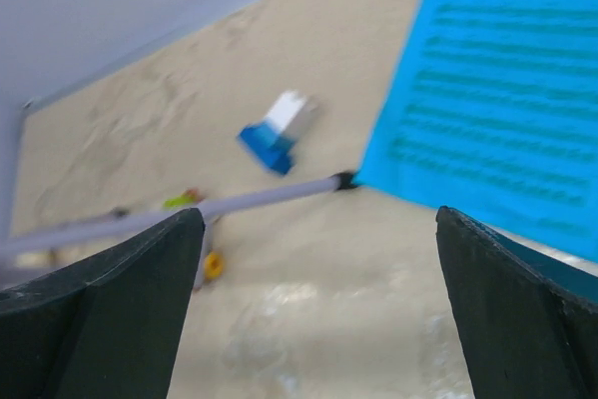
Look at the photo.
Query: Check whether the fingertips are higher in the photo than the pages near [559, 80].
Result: no
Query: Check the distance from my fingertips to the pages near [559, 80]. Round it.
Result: 0.31 m
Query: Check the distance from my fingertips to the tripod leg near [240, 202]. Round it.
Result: 0.23 m
